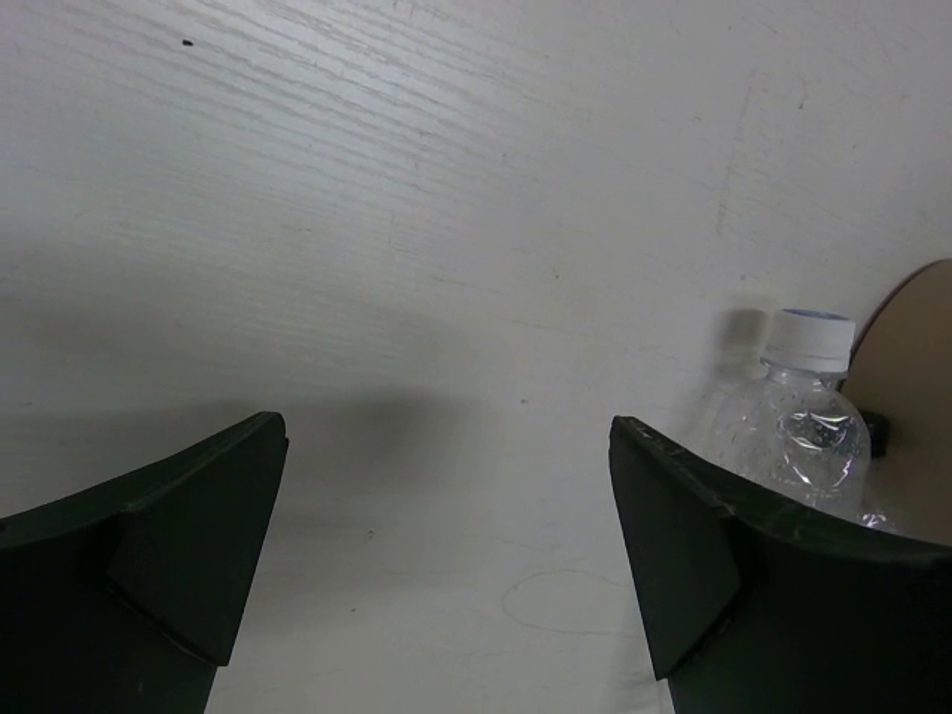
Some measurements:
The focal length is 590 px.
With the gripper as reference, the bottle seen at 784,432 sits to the right.
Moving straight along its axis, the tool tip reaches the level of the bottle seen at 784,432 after 5cm.
